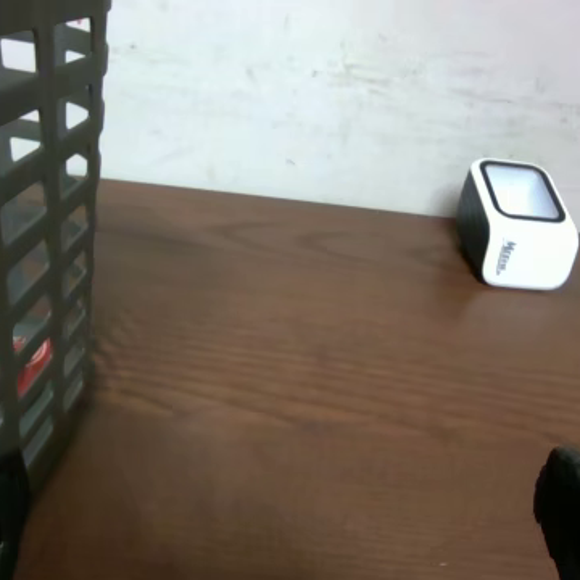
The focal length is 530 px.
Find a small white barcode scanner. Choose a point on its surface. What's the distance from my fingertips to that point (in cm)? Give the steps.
Where the fingertips would meet: at (274, 475), depth ≈ 9.5 cm
Small white barcode scanner: at (517, 231), depth ≈ 47.0 cm
Ahead = object depth - fingertip depth = 47.0 - 9.5 = 37.5 cm
Right of the fingertips ≈ 21.5 cm
Down from the fingertips ≈ -8.7 cm
Total distance = √(ahead² + right² + down²) = √(37.5² + 21.5² + (-8.7)²) = 44.1 cm
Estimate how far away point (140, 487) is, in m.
0.273
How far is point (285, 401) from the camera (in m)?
0.337
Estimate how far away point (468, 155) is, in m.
0.585
